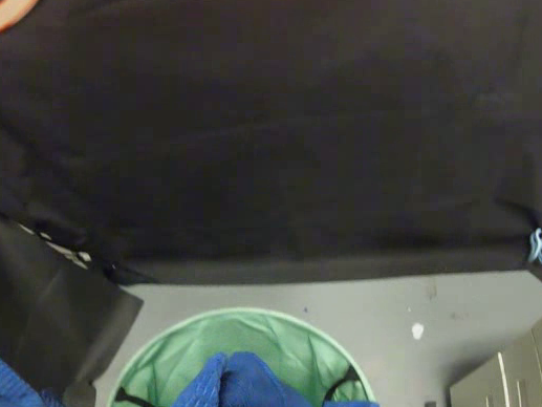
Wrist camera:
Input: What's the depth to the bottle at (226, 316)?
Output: I don't see the bottle anywhere in the frame.
Input: Find the pale floor. Give the pixel, then the depth in inches.
Output: (451, 311), 39.4 inches
Input: Depth to the spot at (203, 319), please.
Output: Maybe 19.6 inches.
